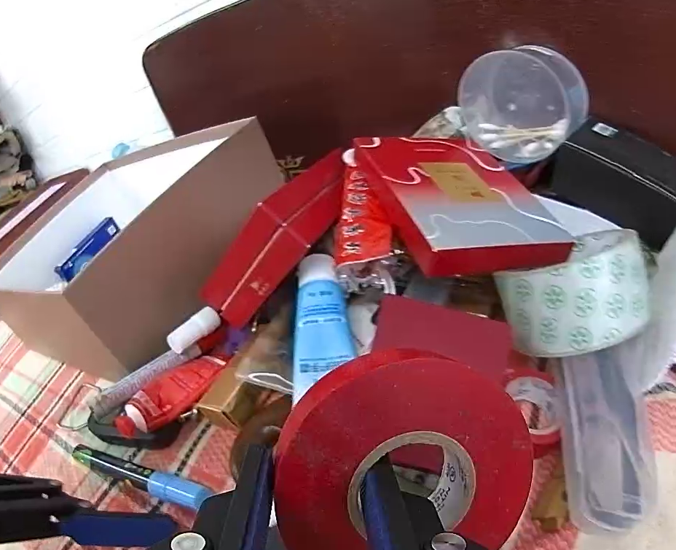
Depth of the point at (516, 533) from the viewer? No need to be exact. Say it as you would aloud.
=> Seventeen centimetres.
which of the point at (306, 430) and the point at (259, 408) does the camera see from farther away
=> The point at (259, 408).
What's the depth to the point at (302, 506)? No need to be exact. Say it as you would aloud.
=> Ten centimetres.
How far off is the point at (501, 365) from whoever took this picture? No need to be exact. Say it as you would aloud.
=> Twenty-one centimetres.
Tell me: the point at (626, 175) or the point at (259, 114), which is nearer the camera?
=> The point at (626, 175).
